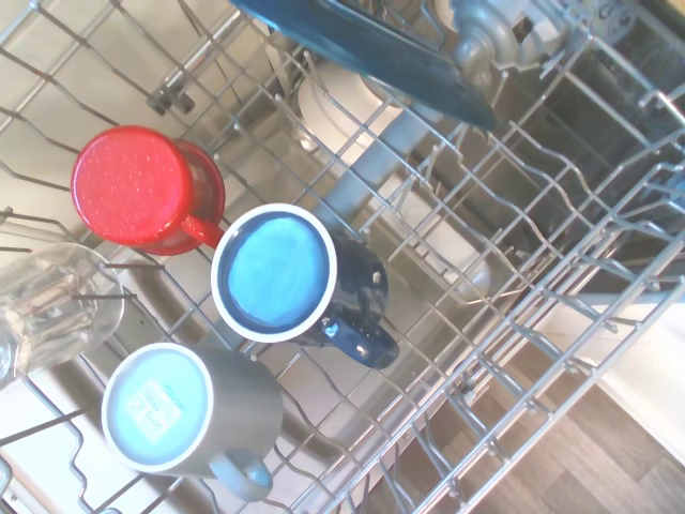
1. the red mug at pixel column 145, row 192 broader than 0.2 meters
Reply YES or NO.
NO.
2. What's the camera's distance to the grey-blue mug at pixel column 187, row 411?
About 0.374 meters.
